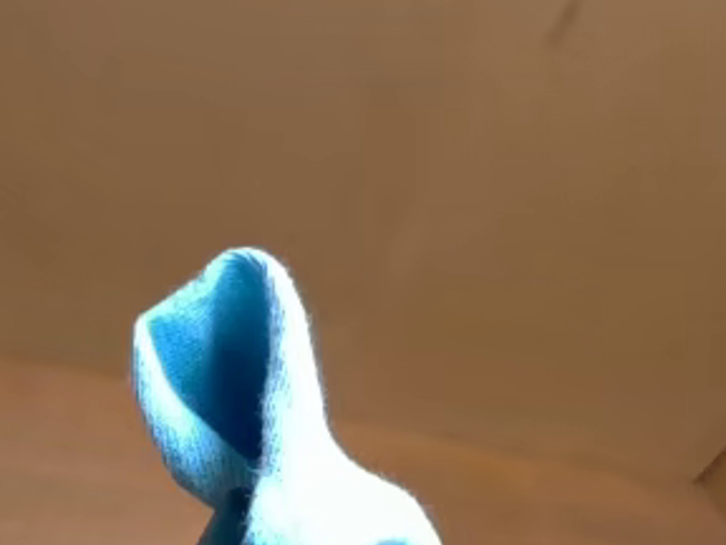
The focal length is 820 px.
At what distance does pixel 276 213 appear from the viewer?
83.2 cm

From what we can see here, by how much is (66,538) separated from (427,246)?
0.47 meters

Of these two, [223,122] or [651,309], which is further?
[651,309]

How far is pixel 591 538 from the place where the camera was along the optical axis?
3.548ft

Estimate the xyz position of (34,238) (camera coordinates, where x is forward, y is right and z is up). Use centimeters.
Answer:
(78.9, -32.9, 3.4)

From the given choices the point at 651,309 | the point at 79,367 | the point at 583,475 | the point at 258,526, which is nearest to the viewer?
the point at 258,526

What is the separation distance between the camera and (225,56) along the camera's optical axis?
707 mm

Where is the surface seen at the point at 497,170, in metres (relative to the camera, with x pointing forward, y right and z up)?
(0.854, 0.136, 0.105)

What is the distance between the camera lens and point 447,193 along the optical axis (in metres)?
0.86

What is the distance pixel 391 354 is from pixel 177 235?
318 millimetres

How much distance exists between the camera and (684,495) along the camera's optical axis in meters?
1.26

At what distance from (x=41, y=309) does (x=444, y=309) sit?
45.3 centimetres

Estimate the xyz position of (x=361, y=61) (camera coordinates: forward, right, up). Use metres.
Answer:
(0.739, -0.003, 0.191)

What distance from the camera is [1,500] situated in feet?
2.41

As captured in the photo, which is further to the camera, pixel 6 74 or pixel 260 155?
pixel 260 155

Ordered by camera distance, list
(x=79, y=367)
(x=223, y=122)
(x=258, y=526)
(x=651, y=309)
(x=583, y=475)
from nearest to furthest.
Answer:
(x=258, y=526)
(x=223, y=122)
(x=79, y=367)
(x=651, y=309)
(x=583, y=475)

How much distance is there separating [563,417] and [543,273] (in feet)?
0.92

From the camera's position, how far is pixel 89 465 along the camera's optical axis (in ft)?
2.66

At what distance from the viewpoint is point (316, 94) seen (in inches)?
29.57

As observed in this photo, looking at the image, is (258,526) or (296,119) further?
(296,119)

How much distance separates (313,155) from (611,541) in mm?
658

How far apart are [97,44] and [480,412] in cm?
69.0

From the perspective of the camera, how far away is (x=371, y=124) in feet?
2.58
